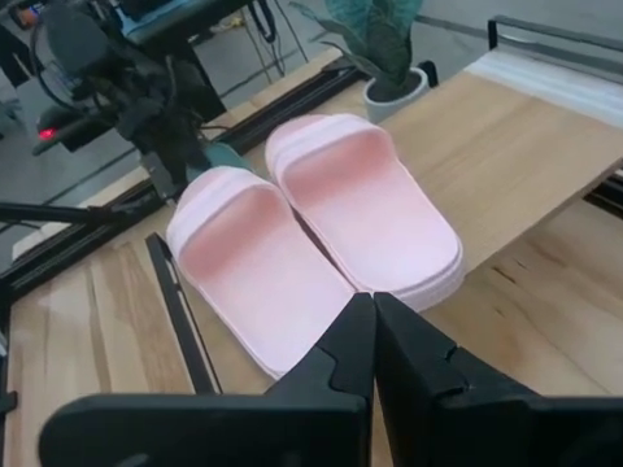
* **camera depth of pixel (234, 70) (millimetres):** 3093
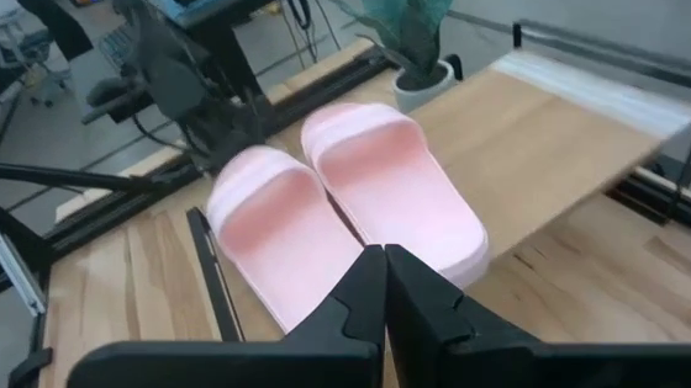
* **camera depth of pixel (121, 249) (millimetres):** 665
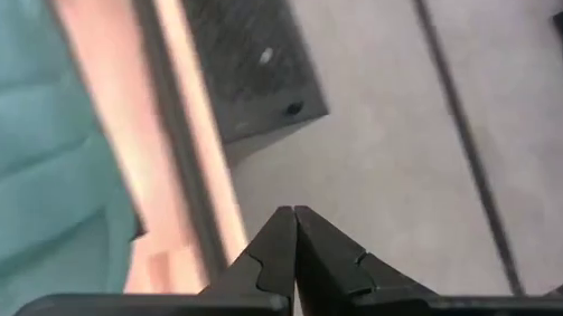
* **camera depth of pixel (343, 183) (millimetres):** 1409
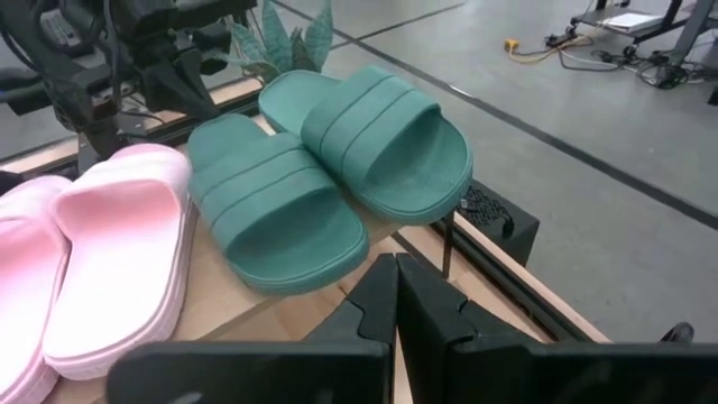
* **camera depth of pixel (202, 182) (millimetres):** 287
